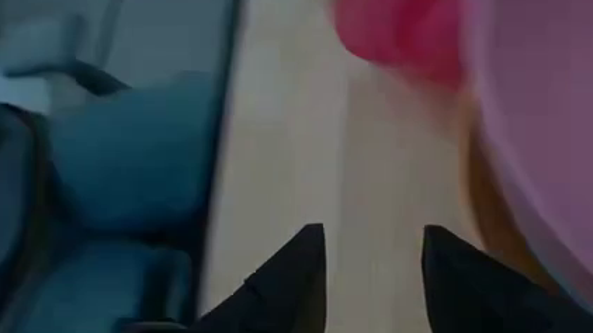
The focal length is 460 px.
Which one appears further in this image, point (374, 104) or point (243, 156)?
point (243, 156)

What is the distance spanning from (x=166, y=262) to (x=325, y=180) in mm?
150

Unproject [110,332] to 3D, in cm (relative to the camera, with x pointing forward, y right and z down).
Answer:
(34.1, -13.5, 12.1)

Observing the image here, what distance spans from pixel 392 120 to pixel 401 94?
0.055 feet

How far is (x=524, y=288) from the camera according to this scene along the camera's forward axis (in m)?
0.07

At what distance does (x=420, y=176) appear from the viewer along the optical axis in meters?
0.26

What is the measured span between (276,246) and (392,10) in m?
0.17

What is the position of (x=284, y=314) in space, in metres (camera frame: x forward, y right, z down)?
(0.066, -0.002, 0.021)

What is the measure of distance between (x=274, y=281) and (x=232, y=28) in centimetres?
38.7

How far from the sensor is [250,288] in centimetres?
7.4

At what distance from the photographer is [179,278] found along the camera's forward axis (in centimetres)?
35.7

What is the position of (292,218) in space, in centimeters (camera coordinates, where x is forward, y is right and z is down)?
(31.7, -0.2, 3.6)

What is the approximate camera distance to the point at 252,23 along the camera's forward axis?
41.1 cm

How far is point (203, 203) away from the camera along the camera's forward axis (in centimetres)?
39.1

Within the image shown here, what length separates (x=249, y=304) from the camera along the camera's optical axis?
69mm

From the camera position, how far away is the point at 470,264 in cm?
8.0

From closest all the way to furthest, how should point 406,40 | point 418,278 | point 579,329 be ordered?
point 579,329
point 418,278
point 406,40

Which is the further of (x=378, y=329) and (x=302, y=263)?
(x=378, y=329)

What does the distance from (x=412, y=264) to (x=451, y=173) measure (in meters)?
0.06

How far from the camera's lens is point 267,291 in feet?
0.24

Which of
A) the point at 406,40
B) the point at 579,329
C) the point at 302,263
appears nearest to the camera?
the point at 579,329

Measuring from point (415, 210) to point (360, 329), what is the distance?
0.08 m

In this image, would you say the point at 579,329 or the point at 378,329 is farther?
the point at 378,329
